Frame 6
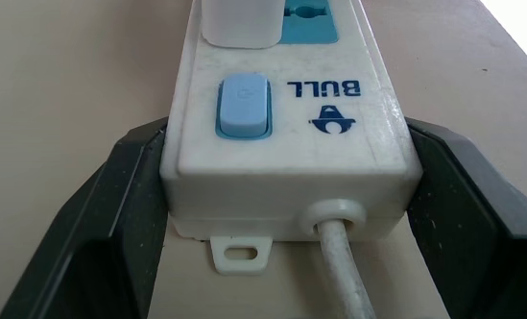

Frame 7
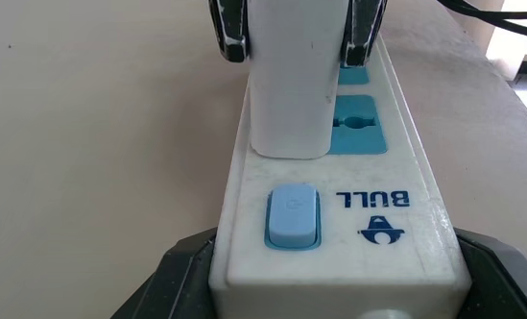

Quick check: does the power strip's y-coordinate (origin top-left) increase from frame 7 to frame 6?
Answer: No.
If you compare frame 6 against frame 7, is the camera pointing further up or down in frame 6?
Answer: Down.
